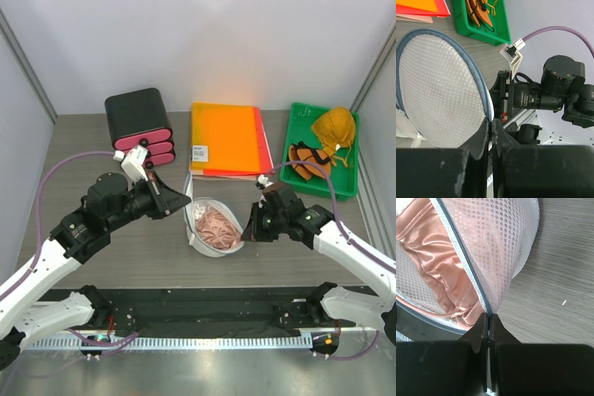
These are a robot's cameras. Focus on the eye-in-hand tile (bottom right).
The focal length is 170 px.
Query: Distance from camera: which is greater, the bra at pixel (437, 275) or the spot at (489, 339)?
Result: the bra at pixel (437, 275)
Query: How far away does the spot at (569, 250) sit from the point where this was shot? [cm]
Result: 19.4 centimeters
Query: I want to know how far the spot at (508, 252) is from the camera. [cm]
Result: 13.2 centimeters
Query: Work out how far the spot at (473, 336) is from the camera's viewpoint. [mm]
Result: 89 millimeters
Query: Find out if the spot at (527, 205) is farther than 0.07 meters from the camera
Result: yes
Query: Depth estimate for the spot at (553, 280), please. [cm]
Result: 21.5 centimeters
